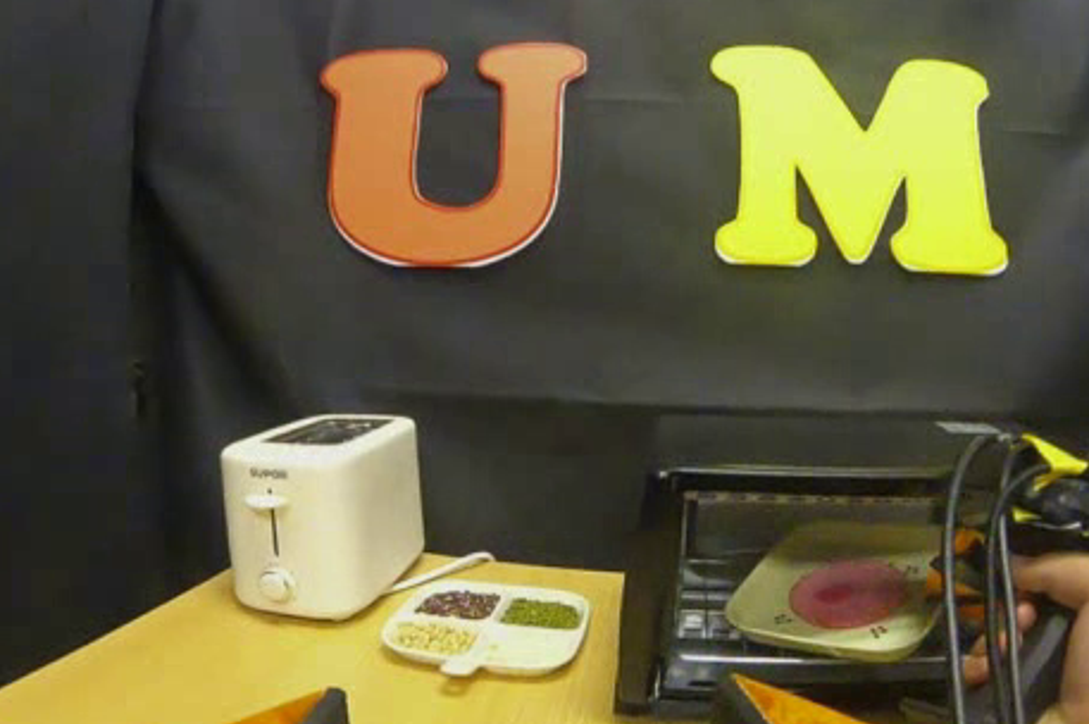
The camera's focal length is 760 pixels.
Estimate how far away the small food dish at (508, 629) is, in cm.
58.4
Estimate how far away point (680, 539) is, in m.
0.415
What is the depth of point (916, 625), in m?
0.426
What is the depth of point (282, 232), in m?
0.815
